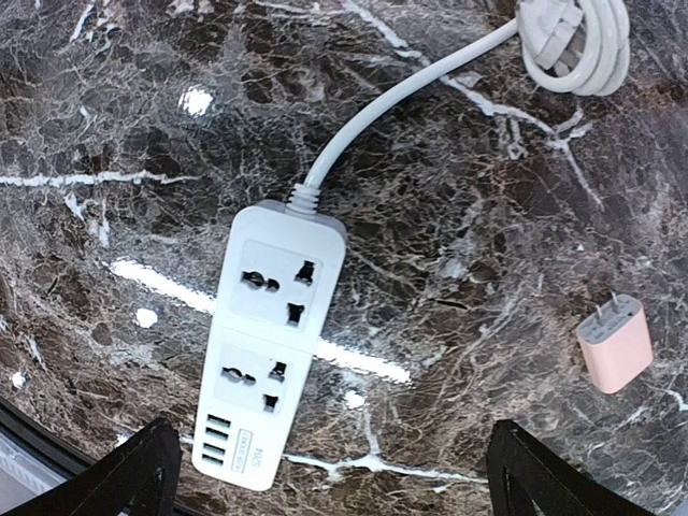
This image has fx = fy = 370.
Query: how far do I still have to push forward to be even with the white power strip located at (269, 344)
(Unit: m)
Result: 0.066
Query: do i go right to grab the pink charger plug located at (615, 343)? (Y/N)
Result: Y
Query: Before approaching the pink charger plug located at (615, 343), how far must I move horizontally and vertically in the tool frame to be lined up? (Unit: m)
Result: 0.153 to the right and 0.022 down
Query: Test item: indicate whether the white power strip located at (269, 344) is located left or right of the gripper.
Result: left
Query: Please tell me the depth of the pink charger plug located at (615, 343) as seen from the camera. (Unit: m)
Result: 0.157
